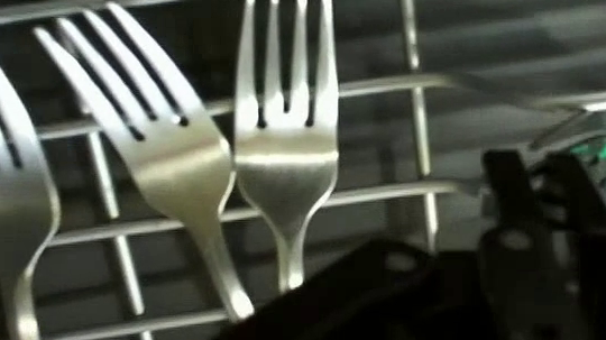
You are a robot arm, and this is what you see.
A straight line from the surface at (159, 208) to the surface at (203, 144) would be 2 centimeters long.
The distance from the surface at (81, 186) to the surface at (67, 70) is 4 centimeters.
The surface at (159, 208) appears at a camera distance of 22 centimeters.
